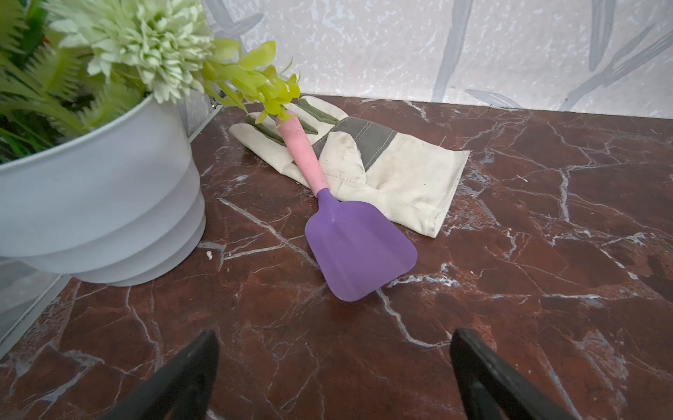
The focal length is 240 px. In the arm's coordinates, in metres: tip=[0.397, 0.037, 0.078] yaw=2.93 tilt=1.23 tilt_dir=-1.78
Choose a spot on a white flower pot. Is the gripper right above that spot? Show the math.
White flower pot: at (103, 217)
Where the gripper would land: (334, 382)
Error right in the picture: about -0.120 m
Error up in the picture: about 0.056 m
Picture right, in the arm's axes = (cos(yaw), sin(yaw)) = (cos(2.93), sin(2.93)) = (-0.978, 0.210)
Picture up, in the arm's axes = (-sin(yaw), cos(yaw)) = (-0.210, -0.978)
Move = error right * picture right + error up * picture up = -0.120 * (-0.978, 0.210) + 0.056 * (-0.210, -0.978) = (0.106, -0.080) m
Target = tip + move = (0.397, 0.037) + (0.106, -0.080) = (0.503, -0.043) m
Distance to move = sqrt(0.106^2 + (-0.080)^2) = 0.133 m
Lined up (within 0.02 m)? 0.133 >= 0.02, so no
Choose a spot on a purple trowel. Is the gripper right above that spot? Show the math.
Purple trowel: at (363, 251)
Where the gripper would land: (334, 382)
Error right in the picture: about 0.023 m
Error up in the picture: about 0.078 m
Picture right, in the arm's axes = (cos(yaw), sin(yaw)) = (cos(2.93), sin(2.93)) = (-0.978, 0.210)
Picture up, in the arm's axes = (-sin(yaw), cos(yaw)) = (-0.210, -0.978)
Move = error right * picture right + error up * picture up = 0.023 * (-0.978, 0.210) + 0.078 * (-0.210, -0.978) = (-0.039, -0.071) m
Target = tip + move = (0.397, 0.037) + (-0.039, -0.071) = (0.358, -0.034) m
Distance to move = sqrt((-0.039)^2 + (-0.071)^2) = 0.081 m
Lined up (within 0.02 m)? 0.081 >= 0.02, so no
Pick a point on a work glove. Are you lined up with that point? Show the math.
Work glove: at (386, 169)
Where the gripper would land: (334, 382)
Error right in the picture: about 0.058 m
Error up in the picture: about 0.180 m
Picture right, in the arm's axes = (cos(yaw), sin(yaw)) = (cos(2.93), sin(2.93)) = (-0.978, 0.210)
Picture up, in the arm's axes = (-sin(yaw), cos(yaw)) = (-0.210, -0.978)
Move = error right * picture right + error up * picture up = 0.058 * (-0.978, 0.210) + 0.180 * (-0.210, -0.978) = (-0.095, -0.164) m
Target = tip + move = (0.397, 0.037) + (-0.095, -0.164) = (0.302, -0.127) m
Distance to move = sqrt((-0.095)^2 + (-0.164)^2) = 0.190 m
Lined up (within 0.02 m)? 0.190 >= 0.02, so no
